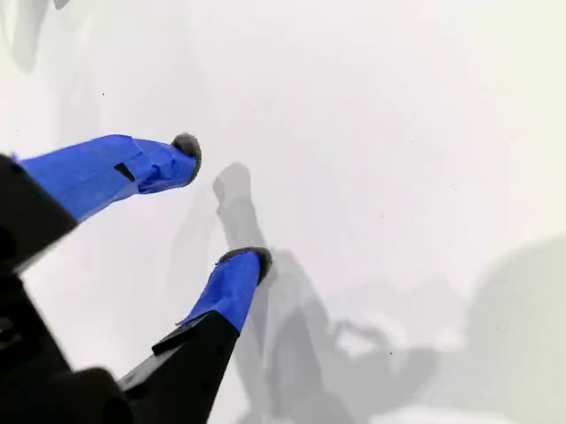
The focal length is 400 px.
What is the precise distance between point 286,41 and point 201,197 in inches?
3.05

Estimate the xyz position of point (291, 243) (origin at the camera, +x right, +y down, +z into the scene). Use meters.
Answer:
(0.002, 0.012, 0.151)

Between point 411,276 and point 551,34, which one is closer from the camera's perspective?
point 551,34

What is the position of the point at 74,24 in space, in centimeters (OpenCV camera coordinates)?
(-13.4, -11.9, 25.4)

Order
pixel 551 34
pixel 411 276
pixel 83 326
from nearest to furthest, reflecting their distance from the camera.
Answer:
pixel 551 34, pixel 411 276, pixel 83 326

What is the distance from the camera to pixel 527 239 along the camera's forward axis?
100mm

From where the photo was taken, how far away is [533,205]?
9.9 centimetres

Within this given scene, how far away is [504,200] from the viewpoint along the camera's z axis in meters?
0.103

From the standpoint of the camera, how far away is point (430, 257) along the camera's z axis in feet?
0.383

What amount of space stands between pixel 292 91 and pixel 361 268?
0.068m

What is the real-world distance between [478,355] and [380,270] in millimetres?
35

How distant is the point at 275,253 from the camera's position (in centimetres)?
15.6

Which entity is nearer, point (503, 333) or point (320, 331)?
point (503, 333)

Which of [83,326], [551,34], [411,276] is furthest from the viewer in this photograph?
[83,326]

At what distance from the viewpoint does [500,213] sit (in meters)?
0.104

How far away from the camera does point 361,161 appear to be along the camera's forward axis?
12.9 centimetres

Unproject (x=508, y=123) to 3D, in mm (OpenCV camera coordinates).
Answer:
(56, -22, 101)

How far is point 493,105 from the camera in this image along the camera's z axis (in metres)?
0.103

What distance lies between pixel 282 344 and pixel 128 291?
11.5 centimetres

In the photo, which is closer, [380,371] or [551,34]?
[551,34]

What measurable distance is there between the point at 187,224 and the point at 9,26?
0.284m

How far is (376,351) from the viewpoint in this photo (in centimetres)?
13.2

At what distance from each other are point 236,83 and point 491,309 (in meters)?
0.121
